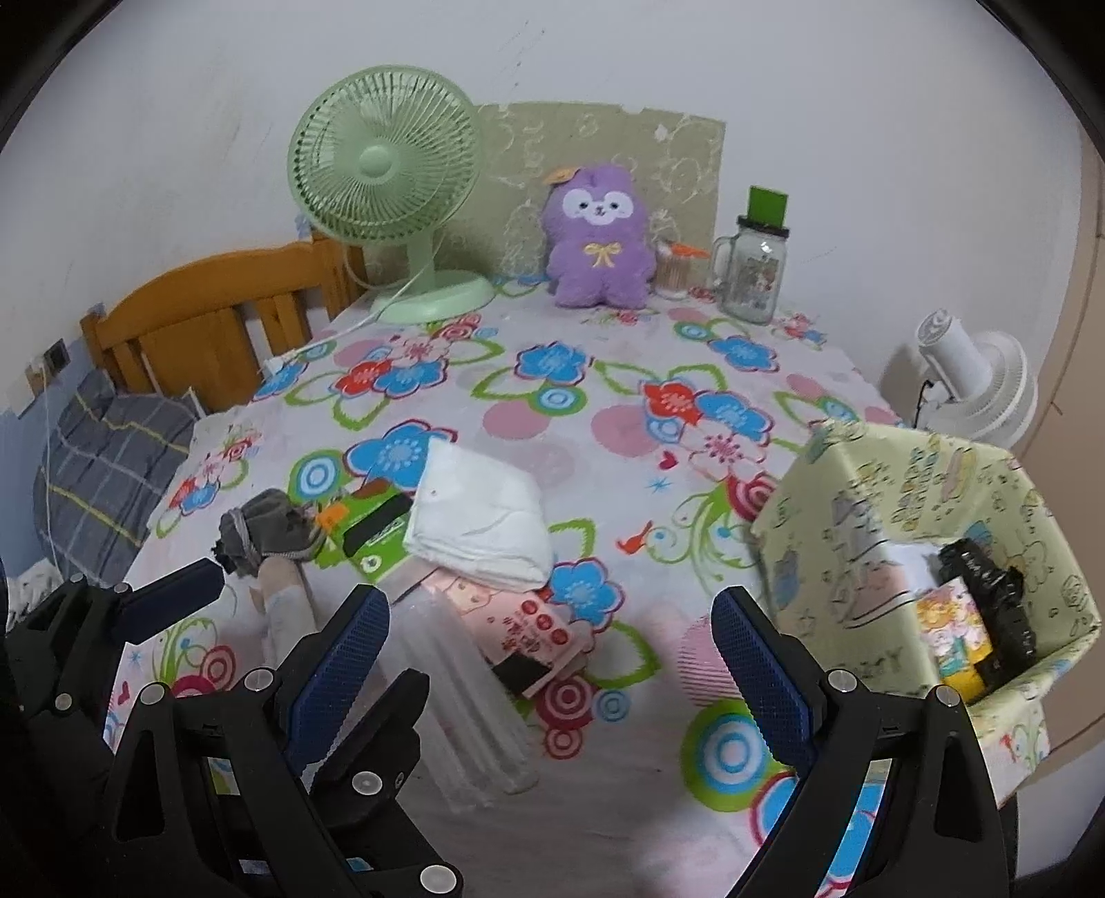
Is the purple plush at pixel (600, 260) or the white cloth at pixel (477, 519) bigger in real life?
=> the purple plush
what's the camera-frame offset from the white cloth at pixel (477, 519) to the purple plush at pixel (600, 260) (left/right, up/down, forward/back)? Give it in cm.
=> 9.7 centimetres to the right, then 28.2 centimetres up, then 26.7 centimetres forward
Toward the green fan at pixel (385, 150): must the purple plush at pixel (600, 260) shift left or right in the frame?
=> left
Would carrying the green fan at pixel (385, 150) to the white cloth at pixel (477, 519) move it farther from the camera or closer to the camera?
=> closer
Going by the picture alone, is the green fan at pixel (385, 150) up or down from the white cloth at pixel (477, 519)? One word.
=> up
